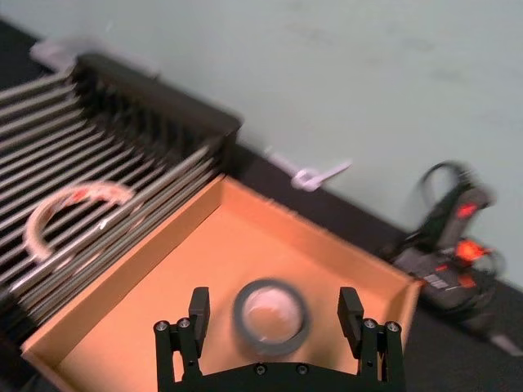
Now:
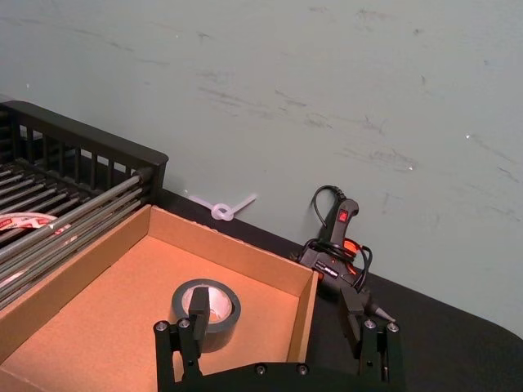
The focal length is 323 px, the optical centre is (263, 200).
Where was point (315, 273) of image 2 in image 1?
[414, 286]
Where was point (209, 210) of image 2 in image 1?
[290, 177]
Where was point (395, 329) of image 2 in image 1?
on the gripper
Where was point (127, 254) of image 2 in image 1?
[196, 231]
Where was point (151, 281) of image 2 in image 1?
[218, 268]
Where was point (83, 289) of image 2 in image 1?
[149, 273]
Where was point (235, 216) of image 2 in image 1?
[322, 185]
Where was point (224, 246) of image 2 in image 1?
[302, 233]
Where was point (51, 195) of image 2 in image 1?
[127, 158]
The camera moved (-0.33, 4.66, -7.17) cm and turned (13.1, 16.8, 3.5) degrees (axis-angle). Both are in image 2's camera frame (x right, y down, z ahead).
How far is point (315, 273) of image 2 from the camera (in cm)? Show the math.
Match in image 1: (414, 286)
Lens distortion: small
With the camera's turn undone = (414, 286) rotated by (-13.1, -16.8, -3.5) degrees = (324, 353)
Parallax in y = 353 − 273 = 80 px
Pixels from centre = 353 − 200 = 153 px
Depth = (focal length × move down − pixels from centre × move ahead) / parallax = (323 × 4.66 − 153 × (-7.17)) / 80 = (1505.18 − (-1097.01)) / 80 = 2602.19 / 80 = 32.5 cm
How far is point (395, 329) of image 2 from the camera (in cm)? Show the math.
Match in image 1: it moves with the camera, so can't triangulate
Estimated depth ≈ 15.0 cm
